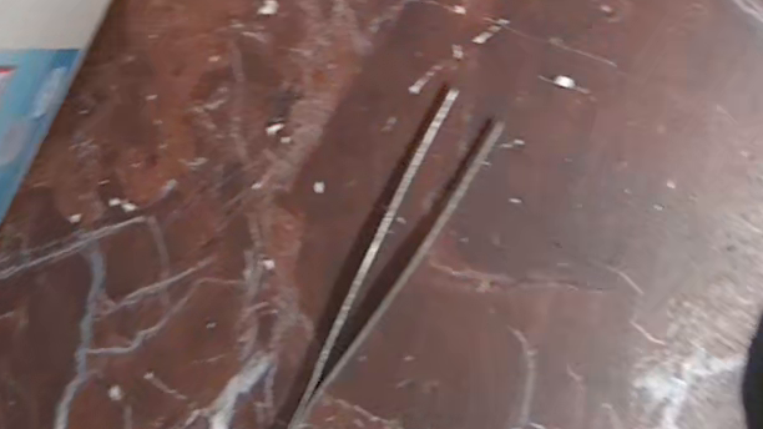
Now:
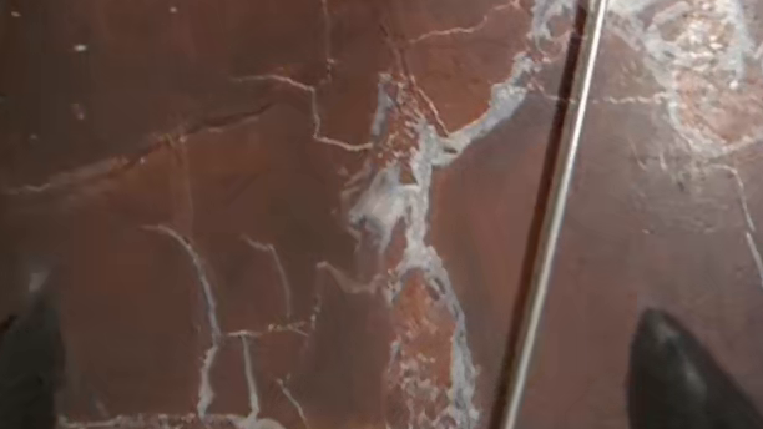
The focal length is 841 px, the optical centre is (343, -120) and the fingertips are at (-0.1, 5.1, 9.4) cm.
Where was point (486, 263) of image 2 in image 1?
out of view
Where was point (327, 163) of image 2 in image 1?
[633, 341]
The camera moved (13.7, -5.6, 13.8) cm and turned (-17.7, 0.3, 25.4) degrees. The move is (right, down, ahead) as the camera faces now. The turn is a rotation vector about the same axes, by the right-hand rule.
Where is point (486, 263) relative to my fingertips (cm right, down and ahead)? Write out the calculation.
Same point in image 1: out of view, so can't triangulate
Depth by eye ≈ 17.9 cm
Right of the camera ≈ 3.1 cm
Down from the camera ≈ 7.6 cm
Offset = (right, down, depth) − fingertips = (3.1, 7.6, 17.9) − (-0.1, 5.1, 9.4) = (3.2, 2.5, 8.5) cm
Between the fingers? no
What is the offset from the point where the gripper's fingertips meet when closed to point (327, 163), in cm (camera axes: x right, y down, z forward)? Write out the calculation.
Same point in image 1: (633, 341)
Lens distortion: small
Without the rotation = (633, 341) rotated by (17.7, -0.3, -25.4) degrees = (705, -96)
Parallax in x = 705 − 327 = 378 px
Pixels from centre = 705 − 343 = 362 px
Depth = (focal length × move right − pixels from centre × move ahead) / parallax = (841 × 13.7 − 362 × 13.8) / 378 = (11521.7 − 4995.6) / 378 = 6526.1 / 378 = 17.3 cm
Right of the camera ≈ -0.3 cm
Down from the camera ≈ 5.4 cm
Offset = (right, down, depth) − fingertips = (-0.3, 5.4, 17.3) − (-0.1, 5.1, 9.4) = (-0.2, 0.3, 7.9) cm
Between the fingers? no
